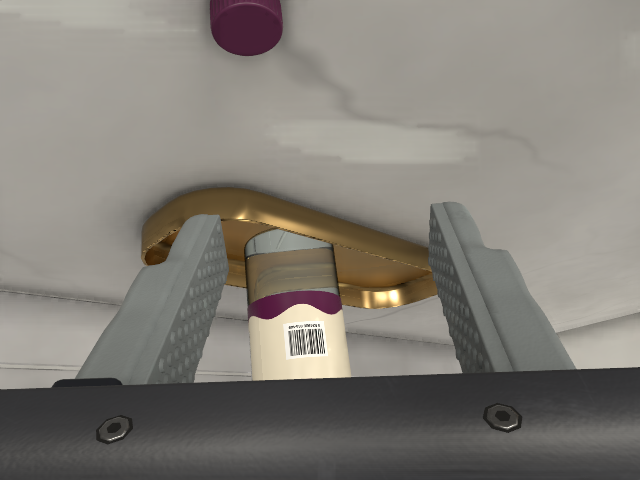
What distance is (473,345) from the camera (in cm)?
11.0

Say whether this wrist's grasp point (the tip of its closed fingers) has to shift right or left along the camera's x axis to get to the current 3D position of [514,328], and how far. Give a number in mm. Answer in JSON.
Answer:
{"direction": "right", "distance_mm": 35}

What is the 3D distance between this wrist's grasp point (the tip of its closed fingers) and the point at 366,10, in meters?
0.152

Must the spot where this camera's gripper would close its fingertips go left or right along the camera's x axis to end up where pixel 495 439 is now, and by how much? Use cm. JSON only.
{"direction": "right", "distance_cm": 2.0}

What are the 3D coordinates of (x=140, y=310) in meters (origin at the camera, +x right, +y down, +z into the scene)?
(-0.039, 0.015, 0.117)

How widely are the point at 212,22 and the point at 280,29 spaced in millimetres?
31

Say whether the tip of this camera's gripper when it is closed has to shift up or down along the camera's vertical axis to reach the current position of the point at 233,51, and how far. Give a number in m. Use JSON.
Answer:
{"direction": "up", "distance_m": 0.089}

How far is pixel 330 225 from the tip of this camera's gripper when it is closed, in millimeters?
301

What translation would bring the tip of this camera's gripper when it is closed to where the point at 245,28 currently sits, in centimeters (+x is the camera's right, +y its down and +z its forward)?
(-3.6, -9.6, 8.1)

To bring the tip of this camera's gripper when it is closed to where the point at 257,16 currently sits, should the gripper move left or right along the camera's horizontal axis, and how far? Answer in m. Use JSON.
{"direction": "left", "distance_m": 0.030}

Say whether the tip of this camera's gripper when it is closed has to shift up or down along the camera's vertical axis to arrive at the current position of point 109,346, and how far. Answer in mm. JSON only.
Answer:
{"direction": "down", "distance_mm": 22}

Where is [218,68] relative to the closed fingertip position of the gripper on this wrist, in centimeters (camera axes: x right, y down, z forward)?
(-5.7, -9.2, 12.6)

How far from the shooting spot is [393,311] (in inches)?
32.20

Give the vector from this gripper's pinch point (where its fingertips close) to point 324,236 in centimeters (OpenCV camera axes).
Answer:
(0.2, -0.2, 28.9)

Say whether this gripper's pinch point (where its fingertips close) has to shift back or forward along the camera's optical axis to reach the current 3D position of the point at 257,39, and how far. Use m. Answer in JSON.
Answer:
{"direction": "forward", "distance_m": 0.089}

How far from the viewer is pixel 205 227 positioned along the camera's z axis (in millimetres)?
153

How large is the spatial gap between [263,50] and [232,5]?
0.099 ft

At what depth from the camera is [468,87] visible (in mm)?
331

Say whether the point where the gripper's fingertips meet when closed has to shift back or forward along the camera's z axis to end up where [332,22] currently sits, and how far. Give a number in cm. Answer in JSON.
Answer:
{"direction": "forward", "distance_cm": 10.5}

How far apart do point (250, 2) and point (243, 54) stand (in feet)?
0.101
